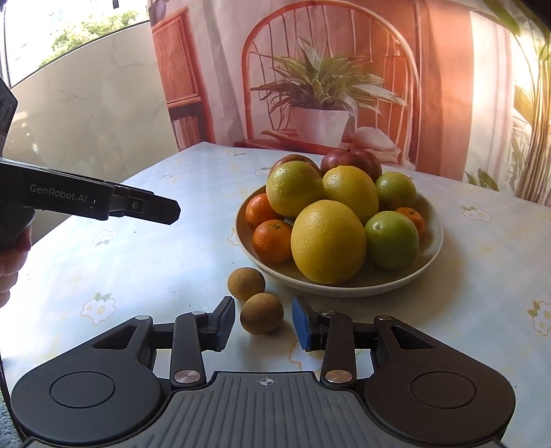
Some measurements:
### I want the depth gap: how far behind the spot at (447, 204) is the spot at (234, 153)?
It's 23.0 centimeters farther away.

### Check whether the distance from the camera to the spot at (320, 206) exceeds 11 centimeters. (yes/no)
yes

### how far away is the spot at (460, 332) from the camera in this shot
Close to 13.5 centimeters.

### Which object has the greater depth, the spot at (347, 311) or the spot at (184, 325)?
The spot at (347, 311), it's more distant.

